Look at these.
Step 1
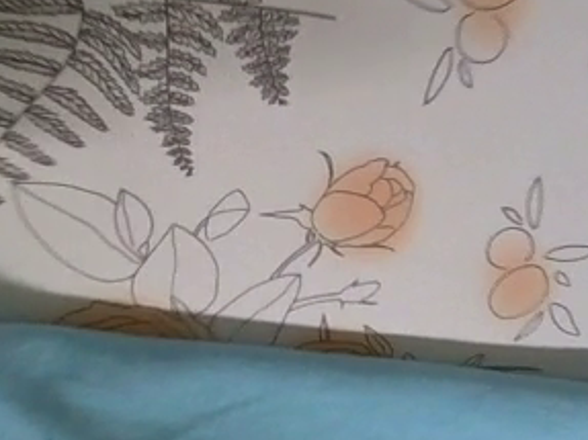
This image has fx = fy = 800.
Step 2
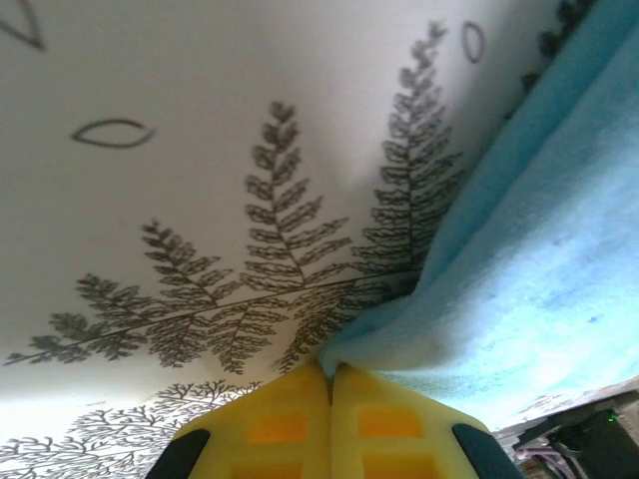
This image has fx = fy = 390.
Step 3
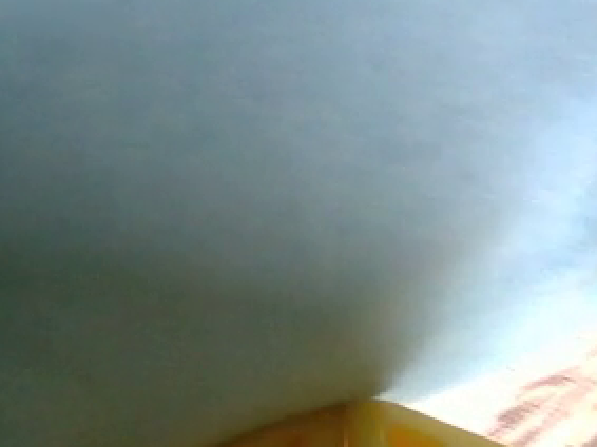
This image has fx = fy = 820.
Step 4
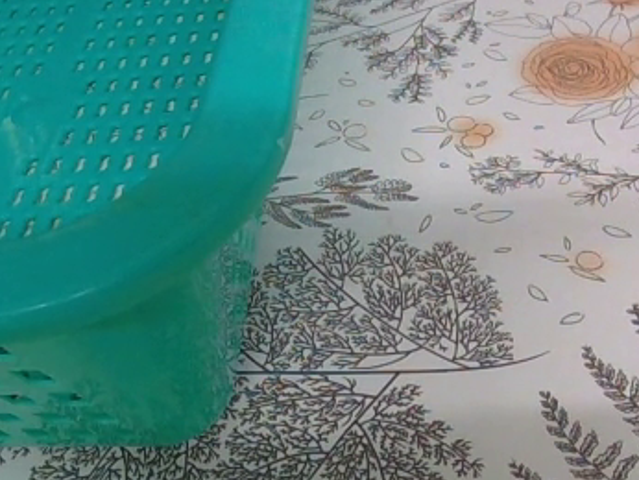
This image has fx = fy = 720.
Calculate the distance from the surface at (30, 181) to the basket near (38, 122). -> The straight-line distance between the surface at (30, 181) and the basket near (38, 122) is 34 mm.
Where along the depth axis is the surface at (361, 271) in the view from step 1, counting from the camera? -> The scene depth at the surface at (361, 271) in the view from step 1 is 150 mm.
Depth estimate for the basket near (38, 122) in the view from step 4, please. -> Along the camera's viewing axis, the basket near (38, 122) in the view from step 4 is 284 mm out.
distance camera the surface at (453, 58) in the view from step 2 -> The depth of the surface at (453, 58) in the view from step 2 is 44 mm.
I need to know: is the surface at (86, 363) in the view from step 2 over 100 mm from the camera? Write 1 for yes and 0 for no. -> 0
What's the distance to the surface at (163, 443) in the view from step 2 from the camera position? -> Relative to the camera, the surface at (163, 443) in the view from step 2 sits at a depth of 99 mm.
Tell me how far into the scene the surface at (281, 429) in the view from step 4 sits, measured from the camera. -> The estimated depth of the surface at (281, 429) in the view from step 4 from the camera is 181 mm.
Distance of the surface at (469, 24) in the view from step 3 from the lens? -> The camera is separated from the surface at (469, 24) in the view from step 3 by 56 mm.
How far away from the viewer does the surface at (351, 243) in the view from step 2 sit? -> The distance between the camera and the surface at (351, 243) in the view from step 2 comes out to 63 mm.
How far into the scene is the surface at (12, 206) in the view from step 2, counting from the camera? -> The distance between the lens and the surface at (12, 206) in the view from step 2 is 39 mm.
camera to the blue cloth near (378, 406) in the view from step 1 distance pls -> The blue cloth near (378, 406) in the view from step 1 appears at a camera distance of 151 mm.
